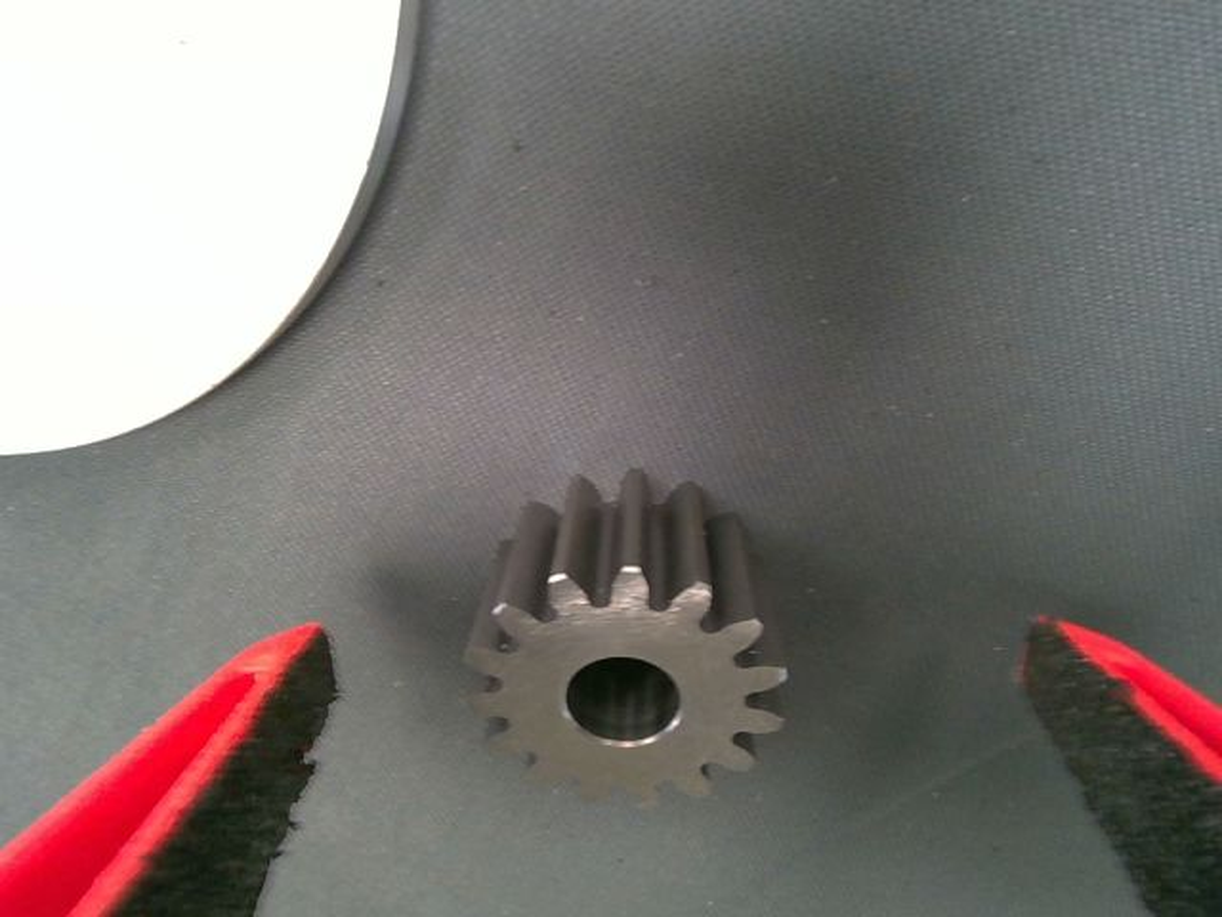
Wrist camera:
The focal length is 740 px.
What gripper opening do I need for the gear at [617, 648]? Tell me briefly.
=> Maybe 3.5 cm.
